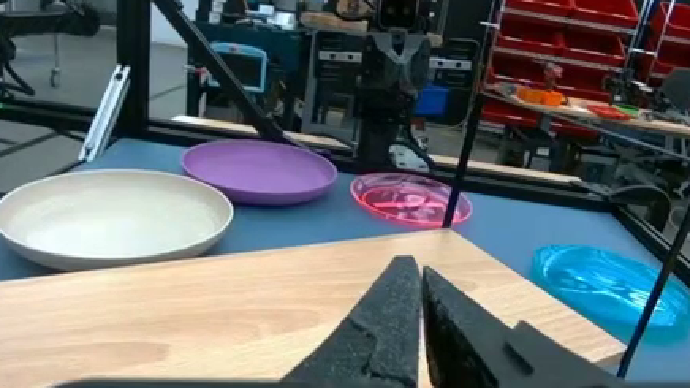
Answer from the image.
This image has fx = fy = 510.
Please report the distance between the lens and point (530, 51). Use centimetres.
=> roughly 390.0 cm
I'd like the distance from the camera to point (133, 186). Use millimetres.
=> roughly 543 mm
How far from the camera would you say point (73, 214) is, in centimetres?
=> roughly 48.5 cm
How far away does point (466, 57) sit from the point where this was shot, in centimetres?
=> roughly 59.1 cm
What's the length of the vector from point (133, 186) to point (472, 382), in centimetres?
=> roughly 53.2 cm
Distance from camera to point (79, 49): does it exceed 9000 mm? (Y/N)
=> N
